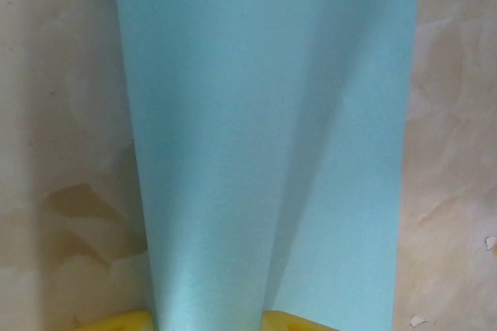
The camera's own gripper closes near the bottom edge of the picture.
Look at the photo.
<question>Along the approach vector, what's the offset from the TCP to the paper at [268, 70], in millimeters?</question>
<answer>22</answer>
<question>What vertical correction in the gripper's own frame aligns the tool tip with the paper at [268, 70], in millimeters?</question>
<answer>up: 60</answer>
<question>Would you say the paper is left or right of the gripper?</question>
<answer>right</answer>
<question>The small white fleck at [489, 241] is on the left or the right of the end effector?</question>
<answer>right</answer>
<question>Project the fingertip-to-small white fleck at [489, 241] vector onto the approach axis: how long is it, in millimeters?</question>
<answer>66</answer>
